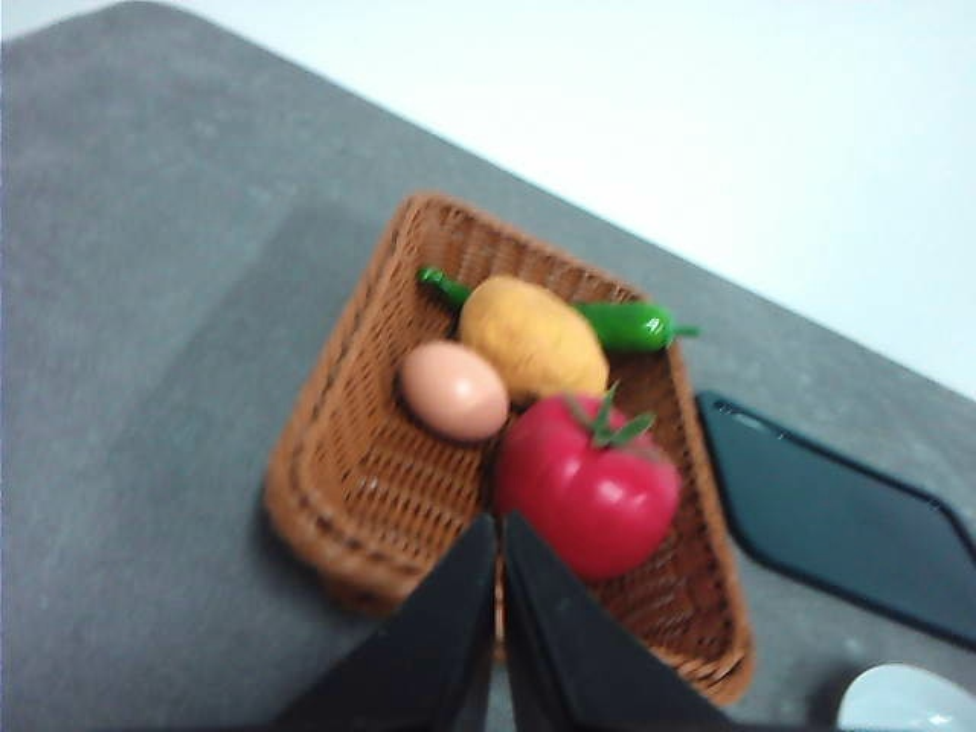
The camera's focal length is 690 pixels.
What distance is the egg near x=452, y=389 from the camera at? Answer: The camera is 0.333 m from the egg near x=452, y=389.
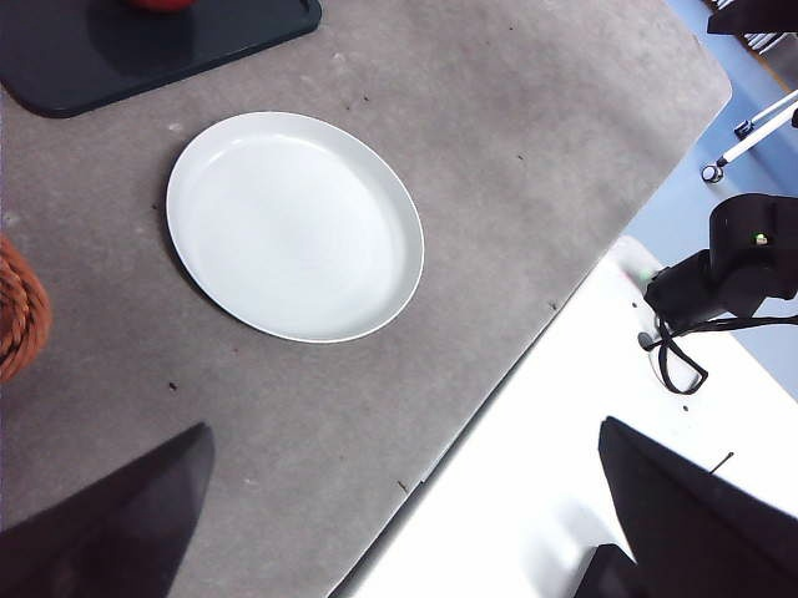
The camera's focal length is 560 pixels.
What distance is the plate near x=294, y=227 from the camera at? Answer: The camera is 0.418 m from the plate near x=294, y=227.
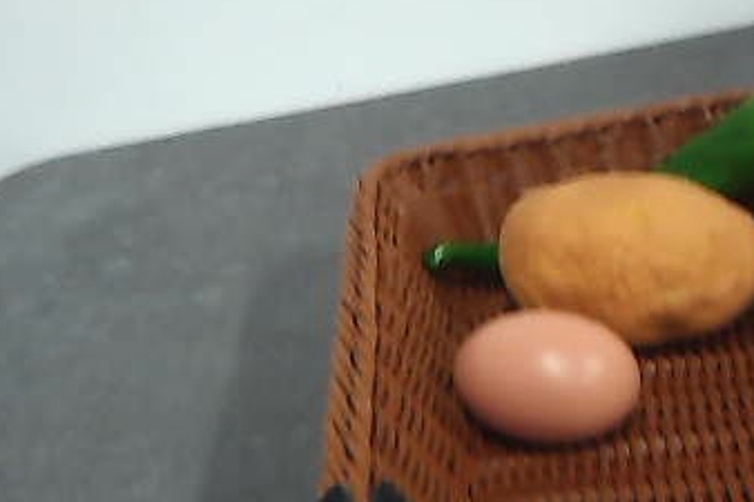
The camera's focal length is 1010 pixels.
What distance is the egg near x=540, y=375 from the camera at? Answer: The camera is 0.314 m from the egg near x=540, y=375.
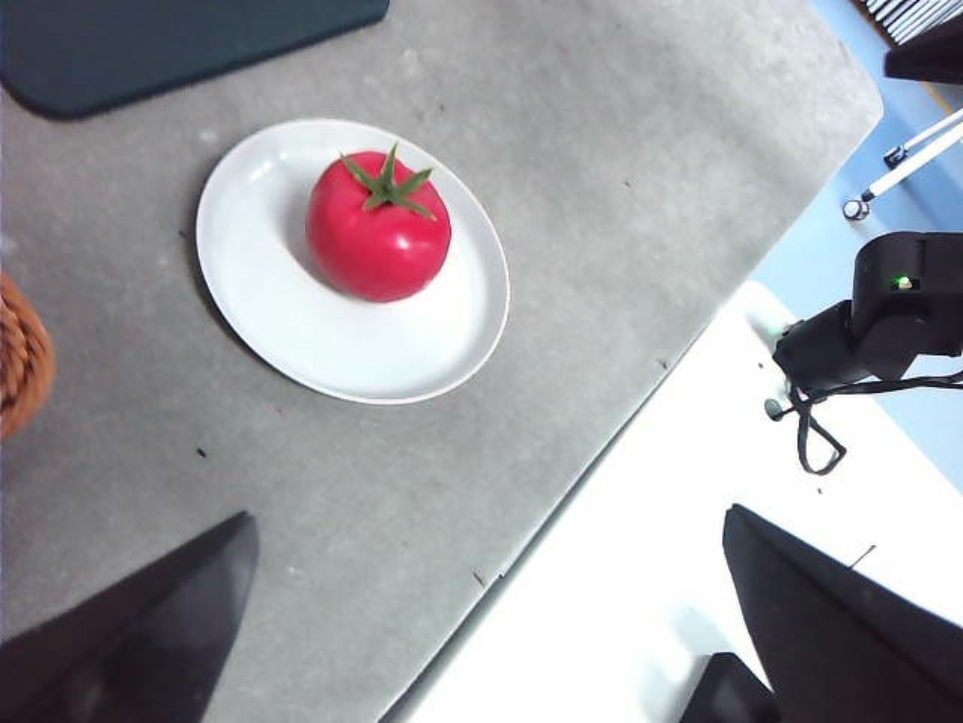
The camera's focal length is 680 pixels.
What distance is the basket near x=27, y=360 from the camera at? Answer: The camera is 0.261 m from the basket near x=27, y=360.
